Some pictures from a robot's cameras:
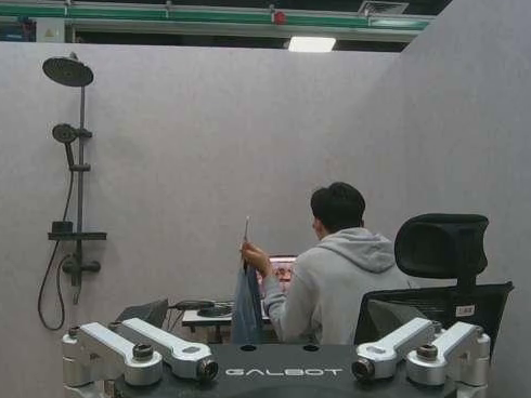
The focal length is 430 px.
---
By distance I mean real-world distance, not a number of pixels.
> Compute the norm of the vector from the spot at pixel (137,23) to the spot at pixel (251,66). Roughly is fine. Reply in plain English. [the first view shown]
The distance is about 211 cm.
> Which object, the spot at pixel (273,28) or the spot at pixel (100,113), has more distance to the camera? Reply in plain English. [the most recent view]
The spot at pixel (273,28), I'd say.
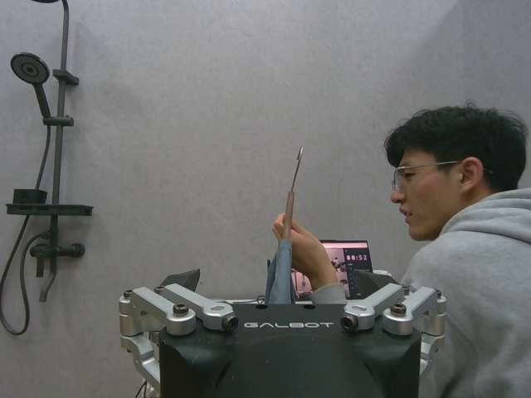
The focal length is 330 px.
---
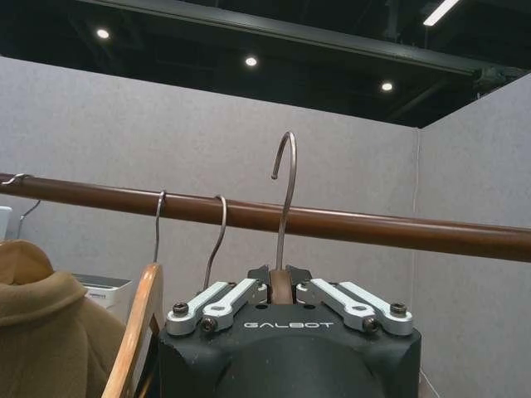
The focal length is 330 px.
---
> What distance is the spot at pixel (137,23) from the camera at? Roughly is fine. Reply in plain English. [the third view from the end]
Somewhere near 401 cm.
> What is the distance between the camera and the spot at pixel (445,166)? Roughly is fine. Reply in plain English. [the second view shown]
Maybe 61 cm.
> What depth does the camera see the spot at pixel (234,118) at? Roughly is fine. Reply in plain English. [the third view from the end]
Estimated at 242 cm.
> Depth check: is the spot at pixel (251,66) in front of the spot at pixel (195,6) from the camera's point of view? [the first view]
Yep
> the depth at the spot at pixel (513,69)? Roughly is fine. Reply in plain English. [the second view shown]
The depth is 129 cm.
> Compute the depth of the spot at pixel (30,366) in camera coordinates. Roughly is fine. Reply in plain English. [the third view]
33 cm from the camera.
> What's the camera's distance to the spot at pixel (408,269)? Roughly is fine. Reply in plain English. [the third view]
The camera is 149 cm from the spot at pixel (408,269).
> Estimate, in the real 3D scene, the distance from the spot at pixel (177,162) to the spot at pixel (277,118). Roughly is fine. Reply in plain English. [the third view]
About 65 cm, straight-line.
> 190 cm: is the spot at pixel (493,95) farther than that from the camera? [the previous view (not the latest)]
Nope
